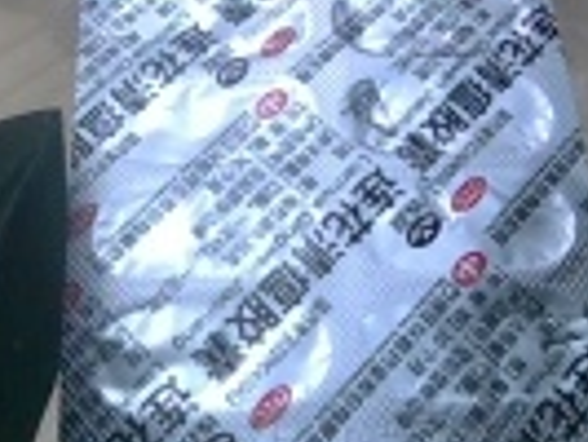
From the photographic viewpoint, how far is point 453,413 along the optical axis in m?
0.093

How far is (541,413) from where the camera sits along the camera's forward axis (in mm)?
93

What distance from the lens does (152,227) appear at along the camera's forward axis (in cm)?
9.7

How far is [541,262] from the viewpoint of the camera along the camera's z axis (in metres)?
0.098

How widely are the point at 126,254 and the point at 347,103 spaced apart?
0.094ft

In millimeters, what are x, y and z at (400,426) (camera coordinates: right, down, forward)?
(10, 19, 92)

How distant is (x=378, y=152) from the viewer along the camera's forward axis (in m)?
0.101

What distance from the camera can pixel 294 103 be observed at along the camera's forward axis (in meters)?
0.104

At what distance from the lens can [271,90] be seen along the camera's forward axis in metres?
0.104

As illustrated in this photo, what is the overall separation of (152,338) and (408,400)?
0.082 ft

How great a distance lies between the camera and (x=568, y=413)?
9.4 cm

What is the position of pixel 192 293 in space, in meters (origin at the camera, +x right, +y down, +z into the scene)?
(-0.010, 0.007, 0.095)

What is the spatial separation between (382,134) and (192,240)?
0.90 inches

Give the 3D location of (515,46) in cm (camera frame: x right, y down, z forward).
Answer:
(2.5, -2.0, 10.8)

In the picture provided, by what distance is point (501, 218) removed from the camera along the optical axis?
9.9 cm

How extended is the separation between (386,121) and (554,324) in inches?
1.04

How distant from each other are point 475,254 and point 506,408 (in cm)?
1.5
